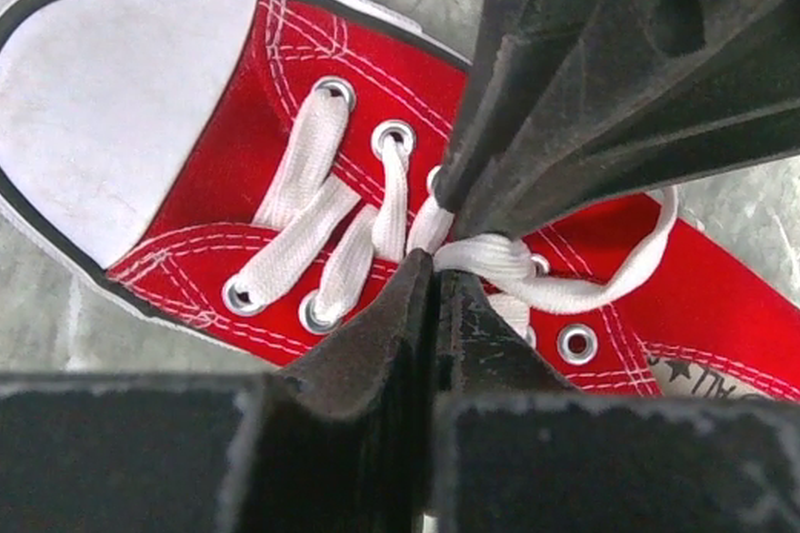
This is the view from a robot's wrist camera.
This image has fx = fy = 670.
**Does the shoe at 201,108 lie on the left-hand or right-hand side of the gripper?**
left

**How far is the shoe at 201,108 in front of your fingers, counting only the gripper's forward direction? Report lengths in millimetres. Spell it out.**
seventeen millimetres

